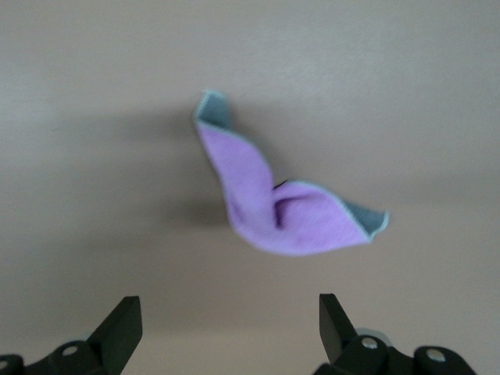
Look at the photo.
Q: What's the approach-axis offset to the towel @ [273, 212] from the fingertips? No need to be exact. Say it as you would aloud.
A: seventeen centimetres
Q: What lateral correction lines the TCP up with the towel @ [273, 212]? No need to be exact. Say it as you would aloud.
A: four centimetres to the right
